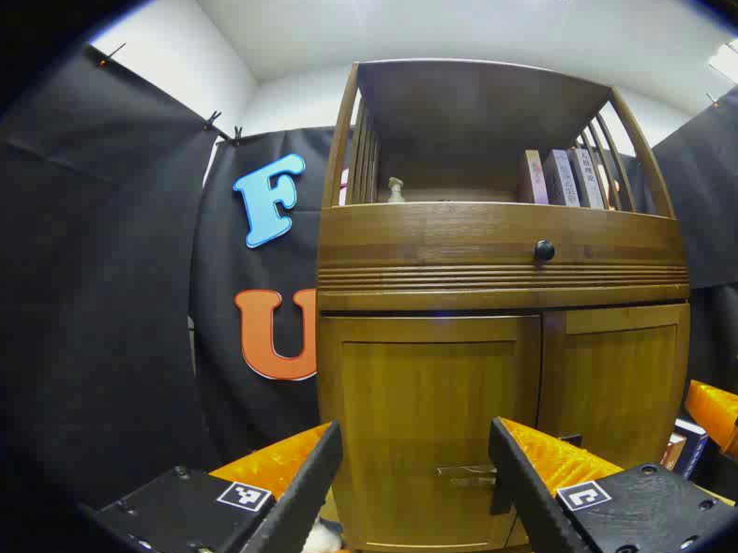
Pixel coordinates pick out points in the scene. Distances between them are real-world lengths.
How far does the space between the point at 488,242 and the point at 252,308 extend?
681 mm

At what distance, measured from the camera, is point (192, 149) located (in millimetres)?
761

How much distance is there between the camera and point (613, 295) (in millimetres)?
269

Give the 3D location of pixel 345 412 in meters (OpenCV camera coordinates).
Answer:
(-0.032, 0.174, 0.310)

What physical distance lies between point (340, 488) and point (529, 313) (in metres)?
0.349

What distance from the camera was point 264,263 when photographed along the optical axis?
82.7cm

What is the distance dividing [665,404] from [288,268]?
0.904 m

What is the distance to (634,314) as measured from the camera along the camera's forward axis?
0.267 meters

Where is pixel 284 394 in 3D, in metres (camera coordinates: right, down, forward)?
(-0.245, 0.359, 0.751)

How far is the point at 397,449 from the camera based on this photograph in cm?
29.6

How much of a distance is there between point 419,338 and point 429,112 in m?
0.597

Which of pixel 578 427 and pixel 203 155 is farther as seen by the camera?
pixel 203 155

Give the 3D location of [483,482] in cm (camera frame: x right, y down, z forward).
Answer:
(13.0, 29.4, 27.3)

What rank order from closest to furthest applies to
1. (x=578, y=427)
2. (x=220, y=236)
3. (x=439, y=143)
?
(x=578, y=427), (x=439, y=143), (x=220, y=236)

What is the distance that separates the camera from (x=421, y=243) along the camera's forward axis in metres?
0.322

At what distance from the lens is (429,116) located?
61.5 cm

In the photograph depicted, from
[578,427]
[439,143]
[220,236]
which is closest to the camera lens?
[578,427]

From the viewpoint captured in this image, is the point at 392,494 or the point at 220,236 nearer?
the point at 392,494

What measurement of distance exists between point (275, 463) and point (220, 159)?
3.558ft

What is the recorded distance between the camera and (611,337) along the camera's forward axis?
0.271 m

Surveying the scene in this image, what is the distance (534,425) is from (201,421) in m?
0.879

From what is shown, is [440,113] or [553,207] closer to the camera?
[553,207]

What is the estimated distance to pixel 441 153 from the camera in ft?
2.456
